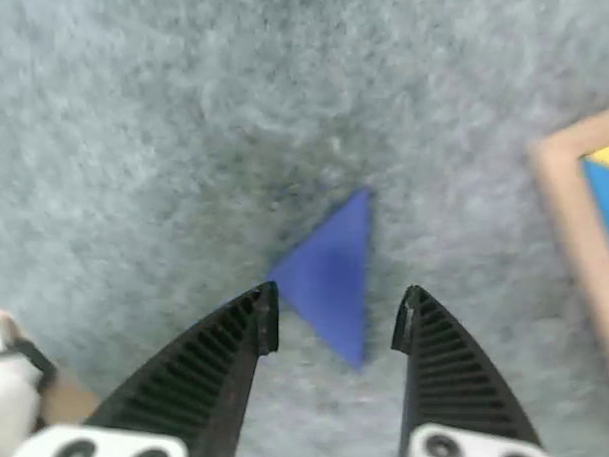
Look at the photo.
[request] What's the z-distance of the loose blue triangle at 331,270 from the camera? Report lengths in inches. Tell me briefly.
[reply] Roughly 6.7 inches.
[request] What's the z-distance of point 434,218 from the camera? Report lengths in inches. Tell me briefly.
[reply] Roughly 6.7 inches.
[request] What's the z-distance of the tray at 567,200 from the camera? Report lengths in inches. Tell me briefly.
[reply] Roughly 6.5 inches.
